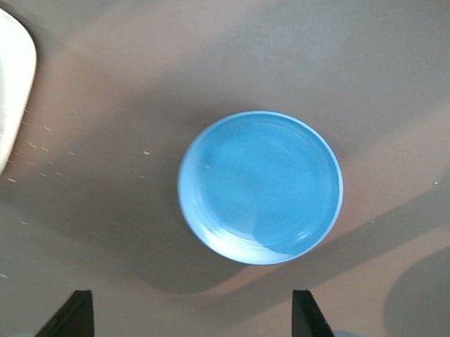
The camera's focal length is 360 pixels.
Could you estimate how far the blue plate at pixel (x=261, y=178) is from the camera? 45.7 cm
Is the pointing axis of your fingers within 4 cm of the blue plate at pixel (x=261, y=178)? no
